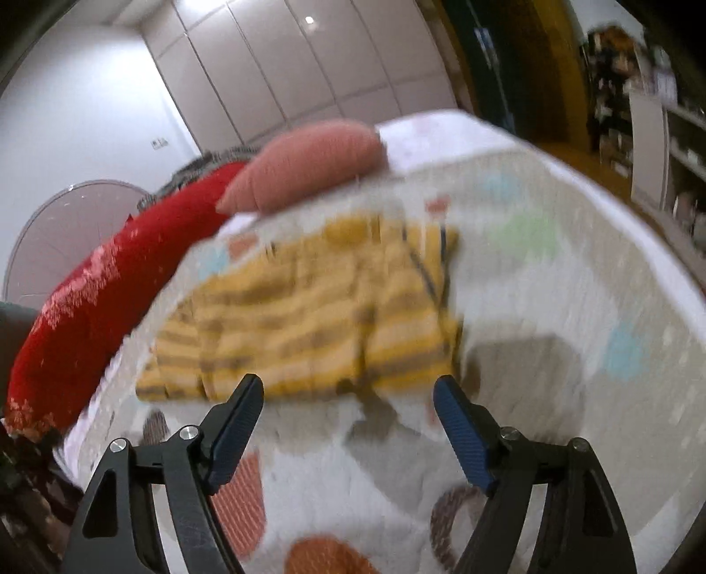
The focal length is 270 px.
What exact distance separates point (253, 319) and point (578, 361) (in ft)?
0.942

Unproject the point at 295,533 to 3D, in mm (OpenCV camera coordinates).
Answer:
(-36, 154, 132)

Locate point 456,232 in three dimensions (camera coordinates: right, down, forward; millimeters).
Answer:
(126, -83, 292)

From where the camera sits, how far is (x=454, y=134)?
2.077 feet

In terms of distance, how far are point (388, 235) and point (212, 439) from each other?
9.73 inches

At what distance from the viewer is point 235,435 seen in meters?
0.080

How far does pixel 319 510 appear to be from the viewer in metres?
0.142

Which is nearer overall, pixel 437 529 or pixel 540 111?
pixel 437 529

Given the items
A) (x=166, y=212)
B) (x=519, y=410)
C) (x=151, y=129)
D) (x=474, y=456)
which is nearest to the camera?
(x=474, y=456)

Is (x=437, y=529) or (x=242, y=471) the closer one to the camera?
(x=437, y=529)

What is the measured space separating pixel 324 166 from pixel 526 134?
286.7 cm

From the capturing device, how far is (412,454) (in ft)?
0.500

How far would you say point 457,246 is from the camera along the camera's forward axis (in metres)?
0.279

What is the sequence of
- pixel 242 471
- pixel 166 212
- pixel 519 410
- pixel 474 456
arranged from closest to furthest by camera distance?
1. pixel 474 456
2. pixel 519 410
3. pixel 242 471
4. pixel 166 212

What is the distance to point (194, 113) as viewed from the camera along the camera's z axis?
164.5 centimetres

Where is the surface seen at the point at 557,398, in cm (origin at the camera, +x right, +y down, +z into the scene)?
(13.7, 6.2, 13.2)

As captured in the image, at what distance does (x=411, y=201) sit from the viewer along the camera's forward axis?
0.395 metres

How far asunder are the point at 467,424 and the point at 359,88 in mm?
2149

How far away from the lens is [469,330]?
20.1cm

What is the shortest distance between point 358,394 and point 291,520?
110 mm

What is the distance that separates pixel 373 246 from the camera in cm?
27.6

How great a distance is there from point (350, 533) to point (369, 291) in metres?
0.177

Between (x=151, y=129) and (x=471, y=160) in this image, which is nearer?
(x=471, y=160)
